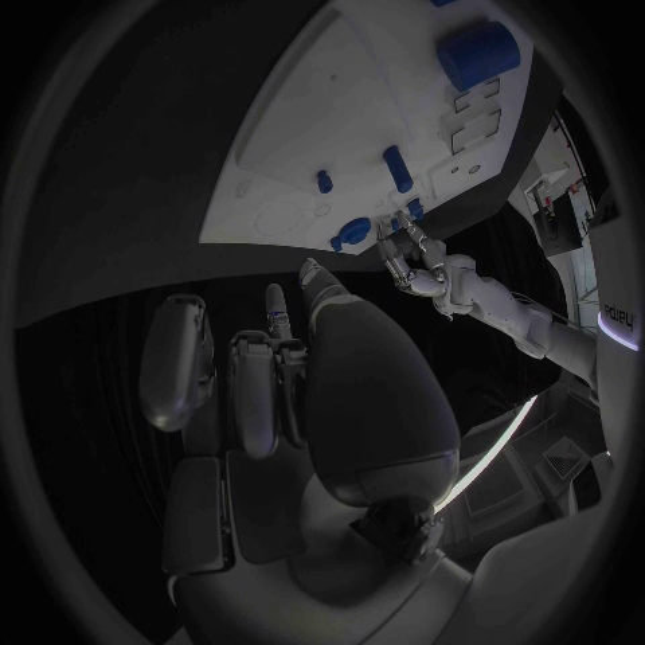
> Does the surface at column 247, row 186 appear closer to the camera than the surface at column 379, row 178 in this picture?
(A) No (B) Yes
B
> Tell me if the surface at column 374, row 250 is beyond 1 metre from the camera.
(A) No (B) Yes
A
> What distance separates the surface at column 378, row 212 from the camera?
(A) 0.129 metres (B) 0.283 metres (C) 0.059 metres
B
> So which is further, the surface at column 251, row 186 or the surface at column 231, row 159?
(A) the surface at column 231, row 159 (B) the surface at column 251, row 186
B
> Depth estimate for the surface at column 419, row 153, please.
(A) 0.161 metres (B) 0.109 metres
A
> Quick check: how far is the surface at column 374, row 250 from the surface at column 378, row 212?
(A) 0.216 metres (B) 0.323 metres
A
